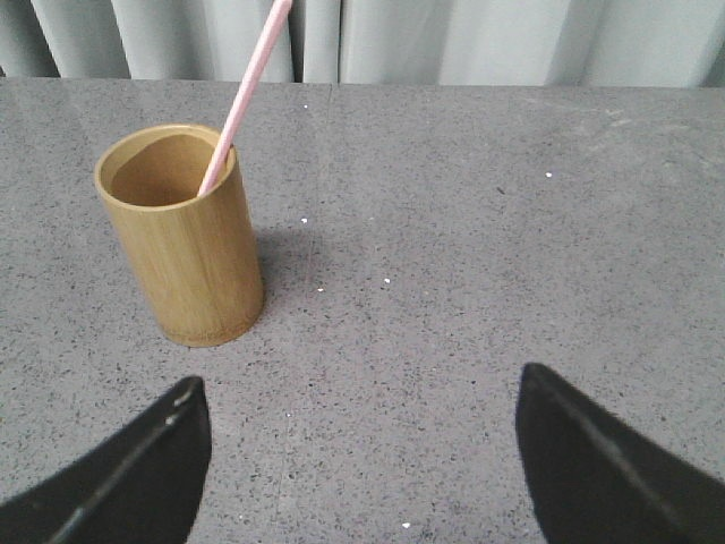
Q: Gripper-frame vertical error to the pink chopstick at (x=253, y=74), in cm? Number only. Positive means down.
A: -5.8
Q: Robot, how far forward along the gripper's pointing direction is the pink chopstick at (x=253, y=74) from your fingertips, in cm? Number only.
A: 22.3
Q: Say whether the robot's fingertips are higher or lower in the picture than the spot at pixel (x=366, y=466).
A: higher
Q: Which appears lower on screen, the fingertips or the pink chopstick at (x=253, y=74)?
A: the fingertips
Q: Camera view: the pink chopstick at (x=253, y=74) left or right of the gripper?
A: left
